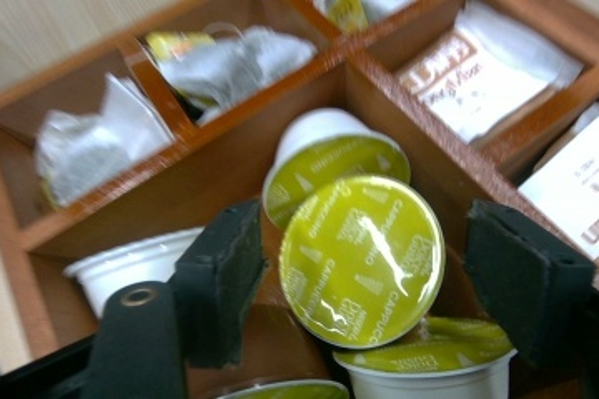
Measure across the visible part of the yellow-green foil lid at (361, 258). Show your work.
Real span ≈ 4.9 cm
Edges: (361, 175), (361, 348)
Apparent span = 348 − 175 = 173 px
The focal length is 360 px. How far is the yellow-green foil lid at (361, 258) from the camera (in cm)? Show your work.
Depth = focal length × real span / apparent span = 360 × 4.9 / 173 = 10.2 cm
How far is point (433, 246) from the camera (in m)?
0.100
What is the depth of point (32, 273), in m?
0.102
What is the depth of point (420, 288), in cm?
10.0
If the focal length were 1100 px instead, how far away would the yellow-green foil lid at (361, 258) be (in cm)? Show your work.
Depth = focal length × real span / apparent span = 1100 × 4.9 / 173 = 31.2 cm
